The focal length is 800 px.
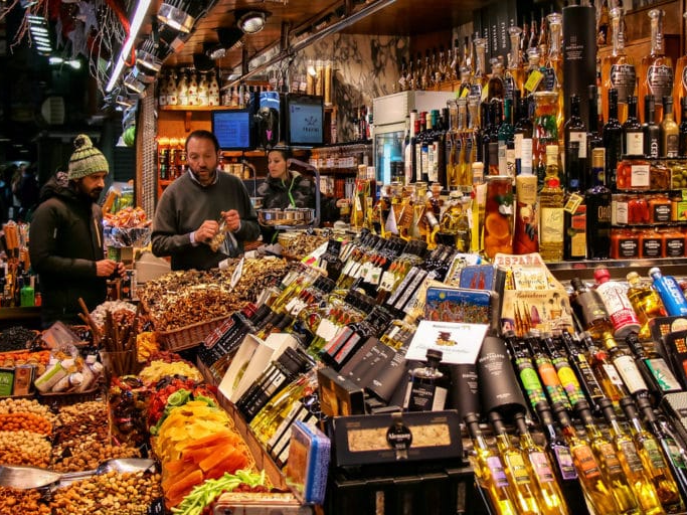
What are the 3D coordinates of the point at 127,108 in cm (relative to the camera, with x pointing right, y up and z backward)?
(-328, 227, -1208)

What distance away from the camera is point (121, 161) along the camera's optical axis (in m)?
13.3

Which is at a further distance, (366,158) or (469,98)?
(366,158)

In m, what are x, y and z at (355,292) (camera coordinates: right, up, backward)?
(0.04, -0.13, -2.91)

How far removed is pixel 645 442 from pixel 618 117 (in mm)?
1381

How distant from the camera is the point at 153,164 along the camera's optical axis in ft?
33.8

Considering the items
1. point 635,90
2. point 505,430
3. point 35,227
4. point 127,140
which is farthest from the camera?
point 127,140

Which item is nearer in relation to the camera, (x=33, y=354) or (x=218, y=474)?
(x=218, y=474)

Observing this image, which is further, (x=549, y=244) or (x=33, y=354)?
(x=33, y=354)

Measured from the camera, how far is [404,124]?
21.0 feet

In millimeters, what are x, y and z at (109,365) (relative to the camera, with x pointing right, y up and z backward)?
(-996, -459, -3383)

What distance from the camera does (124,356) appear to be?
11.1ft

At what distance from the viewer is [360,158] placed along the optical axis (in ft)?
27.7

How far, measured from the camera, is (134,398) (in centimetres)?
301

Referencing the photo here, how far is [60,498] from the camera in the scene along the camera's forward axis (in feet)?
7.93

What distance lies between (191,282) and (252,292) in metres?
0.59

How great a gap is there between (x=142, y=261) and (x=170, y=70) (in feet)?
14.5

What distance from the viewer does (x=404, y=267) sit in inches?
112

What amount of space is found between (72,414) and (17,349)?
1.06m

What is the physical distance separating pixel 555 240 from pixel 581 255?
6.4 inches

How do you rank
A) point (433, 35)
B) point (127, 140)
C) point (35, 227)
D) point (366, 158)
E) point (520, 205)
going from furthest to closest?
1. point (127, 140)
2. point (433, 35)
3. point (366, 158)
4. point (35, 227)
5. point (520, 205)

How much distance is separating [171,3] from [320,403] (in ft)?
12.6

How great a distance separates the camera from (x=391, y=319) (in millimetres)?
2564
